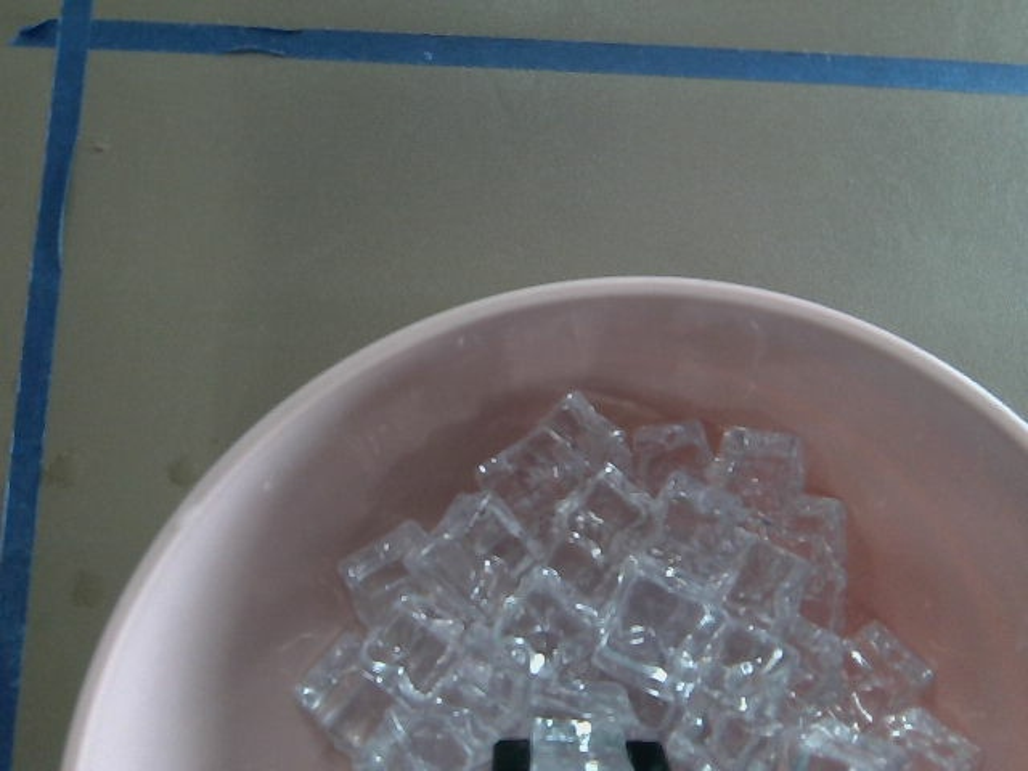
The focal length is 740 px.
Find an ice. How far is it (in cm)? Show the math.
Position in the image: (376, 577)
Edge pixels: (372, 543), (404, 593)
Size in pixels = sqrt((404 - 372)^2 + (593 - 543)^2) = 59 px
Actual size ≈ 1.6 cm
Depth = focal length * actual size / size in pixels = 740 * 1.6 / 59 = 20.1 cm
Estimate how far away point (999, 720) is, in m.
0.170
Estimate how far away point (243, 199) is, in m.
0.235
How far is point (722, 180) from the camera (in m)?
0.238
